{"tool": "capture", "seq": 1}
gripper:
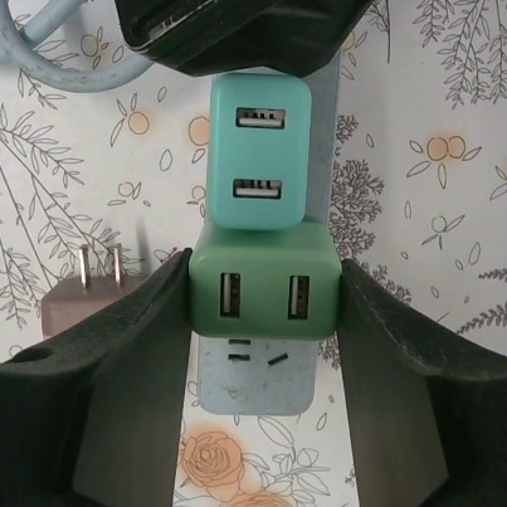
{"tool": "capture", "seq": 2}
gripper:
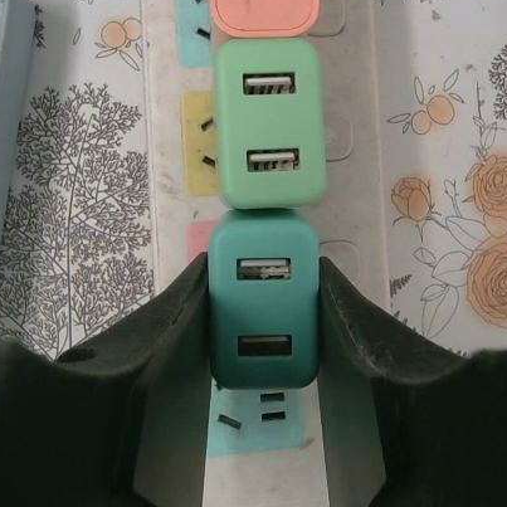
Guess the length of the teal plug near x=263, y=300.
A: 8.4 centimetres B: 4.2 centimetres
B

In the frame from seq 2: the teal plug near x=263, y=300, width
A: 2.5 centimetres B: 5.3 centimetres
A

